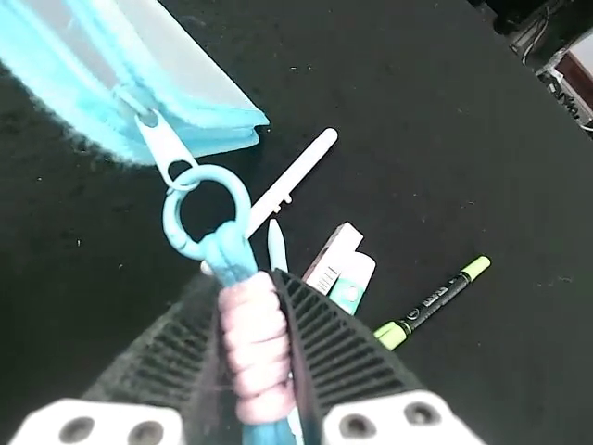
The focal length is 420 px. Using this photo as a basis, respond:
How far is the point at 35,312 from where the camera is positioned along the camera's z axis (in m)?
0.234

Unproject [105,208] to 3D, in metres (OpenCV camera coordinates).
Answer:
(-0.113, -0.005, 0.257)

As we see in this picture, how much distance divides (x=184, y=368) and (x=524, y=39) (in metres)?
1.505

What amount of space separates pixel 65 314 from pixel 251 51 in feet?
0.710

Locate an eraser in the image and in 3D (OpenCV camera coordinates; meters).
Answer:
(338, 264), at (0.030, 0.030, 0.265)

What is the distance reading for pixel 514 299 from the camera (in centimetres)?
32.8

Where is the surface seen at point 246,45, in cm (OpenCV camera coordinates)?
(-3.4, -12.7, 31.3)

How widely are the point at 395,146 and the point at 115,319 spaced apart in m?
0.233

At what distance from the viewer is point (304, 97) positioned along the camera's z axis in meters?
0.318

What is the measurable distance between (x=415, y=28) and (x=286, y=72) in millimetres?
133

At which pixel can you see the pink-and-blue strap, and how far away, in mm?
(252,344), 118 mm

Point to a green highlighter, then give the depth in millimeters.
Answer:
[435, 300], 287 millimeters

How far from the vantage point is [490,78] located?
37.6 centimetres

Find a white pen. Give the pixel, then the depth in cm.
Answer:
[296,171], 28.6 cm

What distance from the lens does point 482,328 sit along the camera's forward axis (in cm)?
31.5

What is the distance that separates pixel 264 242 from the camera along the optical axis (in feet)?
0.894

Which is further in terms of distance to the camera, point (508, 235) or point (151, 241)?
point (508, 235)

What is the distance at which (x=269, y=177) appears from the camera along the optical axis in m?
0.290

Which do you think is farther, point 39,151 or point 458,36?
point 458,36

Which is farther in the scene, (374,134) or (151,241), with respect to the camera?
(374,134)

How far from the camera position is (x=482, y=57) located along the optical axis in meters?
0.380
